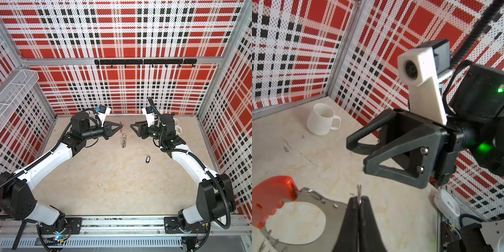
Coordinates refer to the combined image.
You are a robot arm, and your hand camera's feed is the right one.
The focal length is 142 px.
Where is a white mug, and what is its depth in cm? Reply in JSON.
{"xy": [321, 119], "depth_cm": 50.3}
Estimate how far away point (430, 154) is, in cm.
14.7
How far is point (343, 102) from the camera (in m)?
0.82
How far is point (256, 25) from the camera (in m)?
0.37
